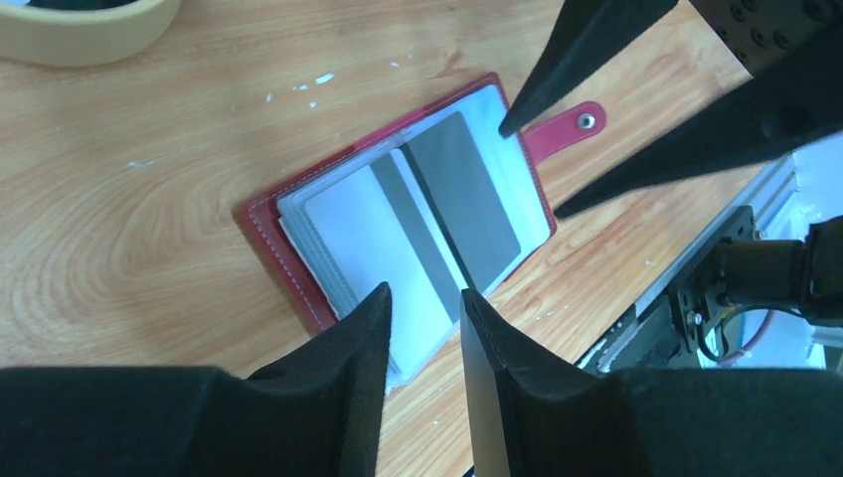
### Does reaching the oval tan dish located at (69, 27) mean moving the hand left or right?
left

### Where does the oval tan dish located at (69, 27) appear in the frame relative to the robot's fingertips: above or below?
above

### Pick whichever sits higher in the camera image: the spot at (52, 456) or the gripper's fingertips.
the gripper's fingertips

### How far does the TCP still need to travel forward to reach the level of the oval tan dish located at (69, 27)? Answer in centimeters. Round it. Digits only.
4

